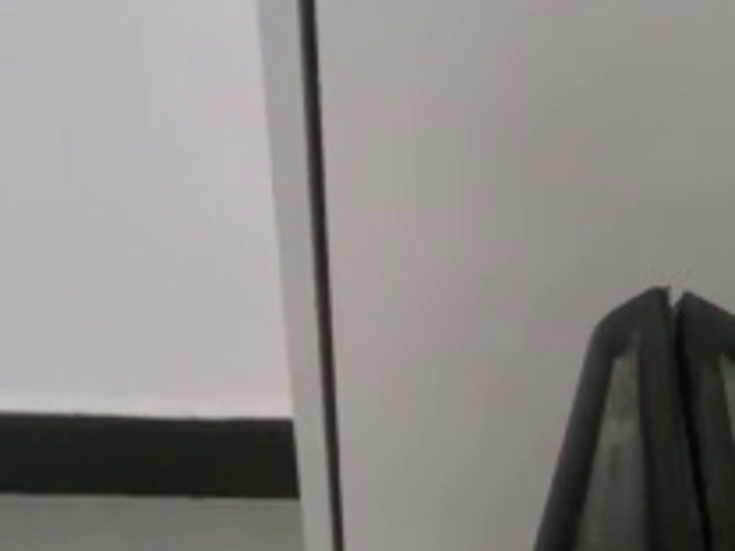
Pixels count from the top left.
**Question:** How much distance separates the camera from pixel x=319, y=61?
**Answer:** Roughly 0.252 meters from the viewpoint.

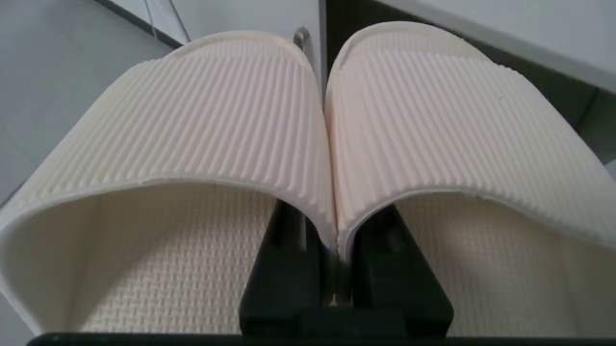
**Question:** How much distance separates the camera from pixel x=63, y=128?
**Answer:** Roughly 1.249 meters from the viewpoint.

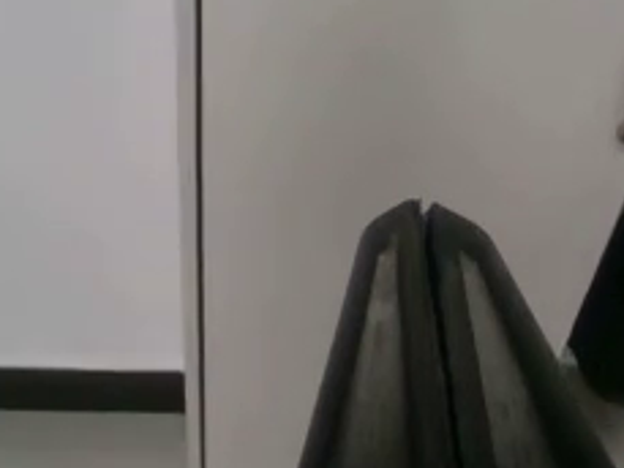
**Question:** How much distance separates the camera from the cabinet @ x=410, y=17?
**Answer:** Roughly 0.400 meters from the viewpoint.

